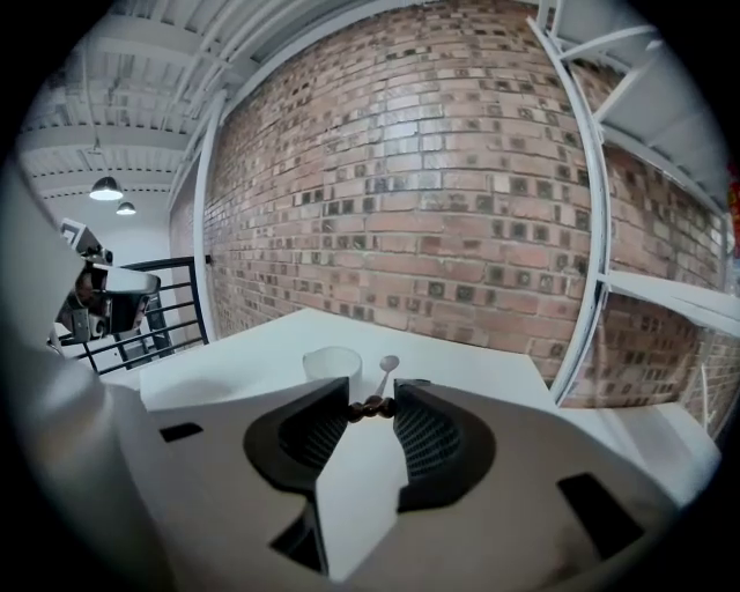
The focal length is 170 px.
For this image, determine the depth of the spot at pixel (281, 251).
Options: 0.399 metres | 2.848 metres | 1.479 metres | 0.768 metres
0.768 metres
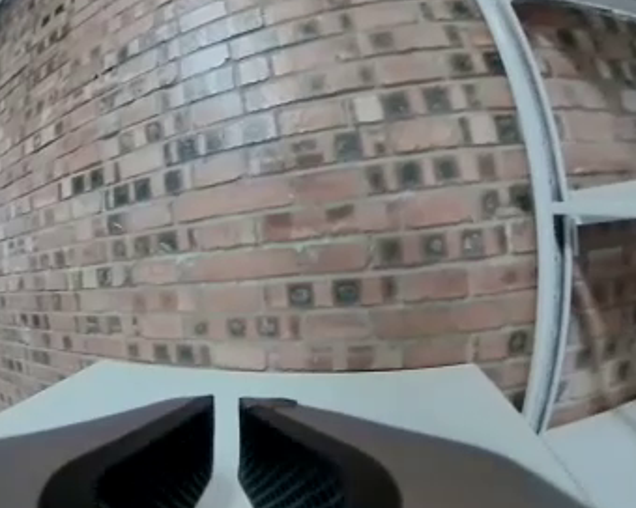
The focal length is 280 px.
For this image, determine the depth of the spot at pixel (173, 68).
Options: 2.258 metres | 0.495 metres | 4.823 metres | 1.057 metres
0.495 metres
